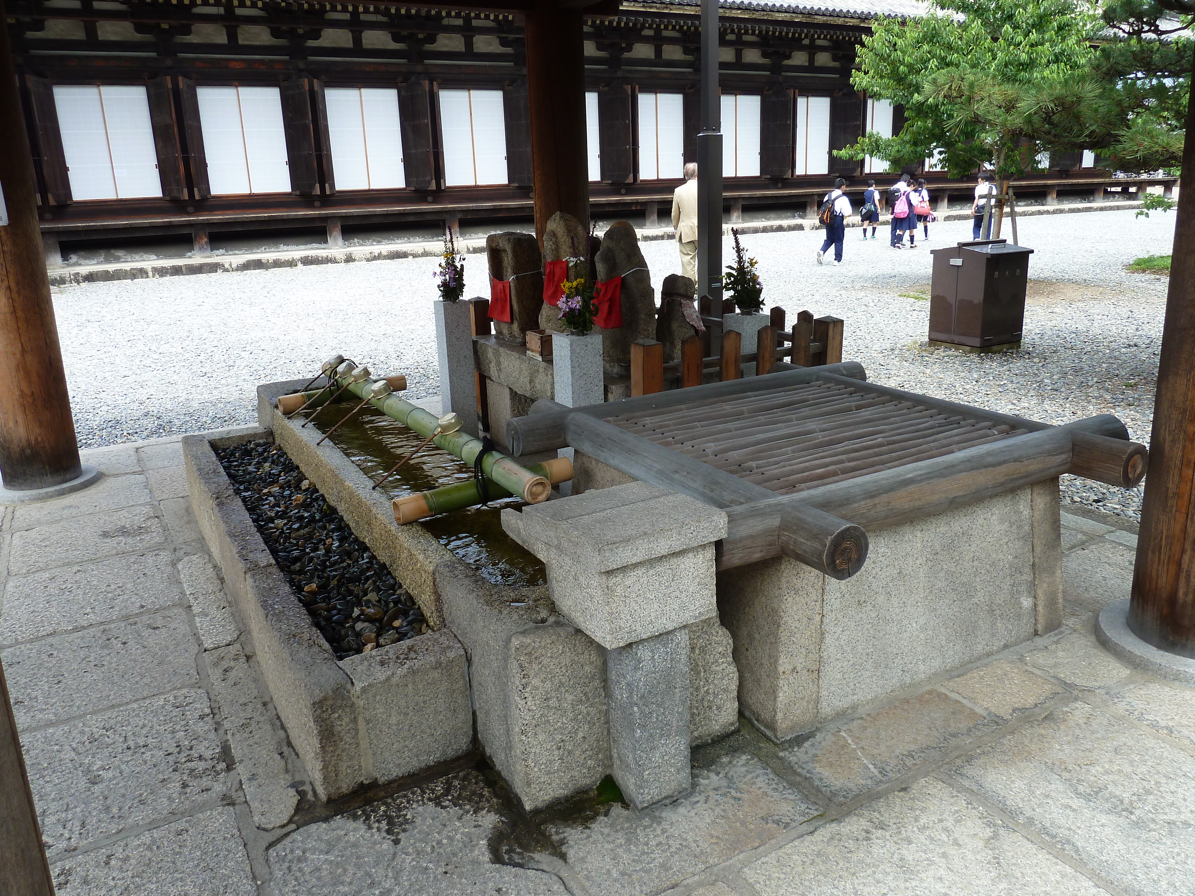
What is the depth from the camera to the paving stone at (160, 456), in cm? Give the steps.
Edge pixels: (138, 457), (182, 450)
True size across the view ≈ 29.6 cm
Size in the image = √((182 - 138)² + (457 - 450)²) = 45 px
Focal length ≈ 870 px
Depth = focal length · true size / size in the image = 870 · 29.6 / 45 = 572.3 cm
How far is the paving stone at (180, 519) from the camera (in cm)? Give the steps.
Edge pixels: (172, 498), (186, 541)
True size across the view ≈ 24.6 cm
Size in the image = √((186 - 172)² + (541 - 498)²) = 45 px
Depth = focal length · true size / size in the image = 870 · 24.6 / 45 = 475.6 cm
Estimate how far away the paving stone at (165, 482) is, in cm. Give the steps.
Edge pixels: (150, 486), (186, 480)
True size across the view ≈ 22.2 cm
Size in the image = √((186 - 150)² + (486 - 480)²) = 36 px
Depth = focal length · true size / size in the image = 870 · 22.2 / 36 = 536.5 cm
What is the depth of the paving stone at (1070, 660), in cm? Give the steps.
Edge pixels: (1024, 656), (1130, 670)
True size across the view ≈ 36.8 cm
Size in the image = √((1130 - 1024)² + (670 - 656)²) = 107 px
Depth = focal length · true size / size in the image = 870 · 36.8 / 107 = 299.2 cm
